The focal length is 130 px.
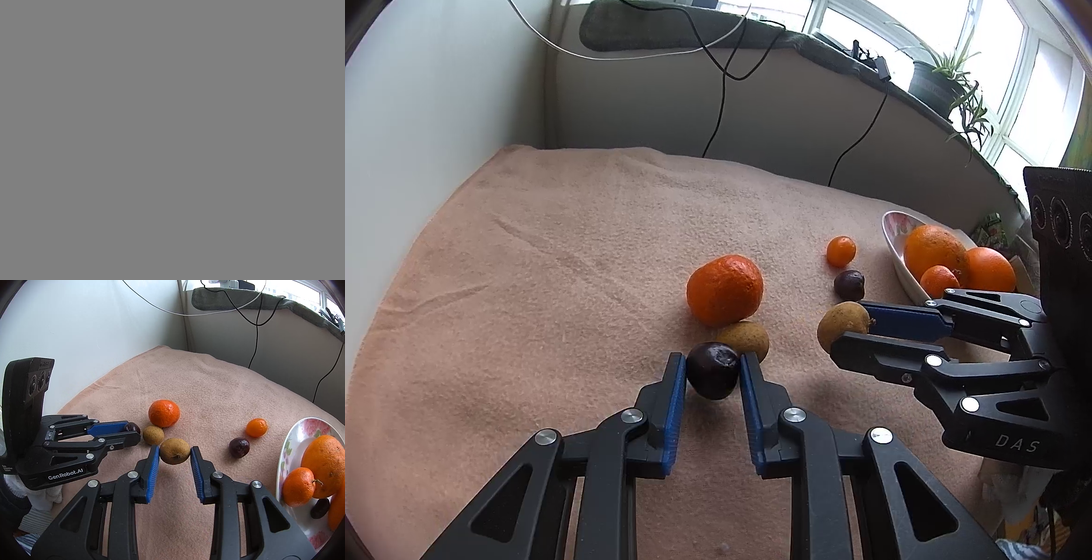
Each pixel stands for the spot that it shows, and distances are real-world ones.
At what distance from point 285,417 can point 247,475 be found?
4.58 inches

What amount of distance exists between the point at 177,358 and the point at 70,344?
0.258 m

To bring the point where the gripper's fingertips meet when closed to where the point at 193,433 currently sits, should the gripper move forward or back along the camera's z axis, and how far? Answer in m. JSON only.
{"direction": "forward", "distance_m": 0.035}

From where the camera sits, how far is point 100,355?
26.3 centimetres

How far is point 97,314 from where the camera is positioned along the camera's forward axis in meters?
0.197

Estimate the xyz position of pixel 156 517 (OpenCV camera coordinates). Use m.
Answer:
(-0.016, 0.100, 0.102)

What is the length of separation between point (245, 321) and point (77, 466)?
0.445m

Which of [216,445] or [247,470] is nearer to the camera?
[247,470]

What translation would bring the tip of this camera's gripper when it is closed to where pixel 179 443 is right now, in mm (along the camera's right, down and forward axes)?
(4, -12, -12)

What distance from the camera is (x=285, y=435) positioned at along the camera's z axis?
0.435ft

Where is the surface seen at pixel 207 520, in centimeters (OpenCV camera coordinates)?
(3.2, 9.8, 9.4)

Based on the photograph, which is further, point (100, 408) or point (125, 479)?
point (100, 408)

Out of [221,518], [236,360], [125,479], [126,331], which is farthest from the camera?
[236,360]

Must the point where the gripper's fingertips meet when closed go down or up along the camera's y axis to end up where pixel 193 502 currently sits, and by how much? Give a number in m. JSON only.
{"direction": "down", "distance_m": 0.048}

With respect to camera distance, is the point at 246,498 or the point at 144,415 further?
the point at 144,415

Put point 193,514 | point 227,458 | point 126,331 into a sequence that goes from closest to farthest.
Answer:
point 193,514, point 227,458, point 126,331

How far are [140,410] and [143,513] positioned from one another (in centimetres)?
14.8

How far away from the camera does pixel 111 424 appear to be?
0.155 metres

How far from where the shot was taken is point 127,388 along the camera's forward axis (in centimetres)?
25.3

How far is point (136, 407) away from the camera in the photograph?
0.209 metres

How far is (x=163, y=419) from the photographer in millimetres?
157

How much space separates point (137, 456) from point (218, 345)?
1.354 feet

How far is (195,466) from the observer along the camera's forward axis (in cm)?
9.3

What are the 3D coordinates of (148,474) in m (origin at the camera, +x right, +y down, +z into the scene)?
(-0.017, 0.038, 0.081)

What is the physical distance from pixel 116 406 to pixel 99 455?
0.452 ft

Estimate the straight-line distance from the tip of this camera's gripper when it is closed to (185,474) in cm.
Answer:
2.9

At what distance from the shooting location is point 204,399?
19.9cm
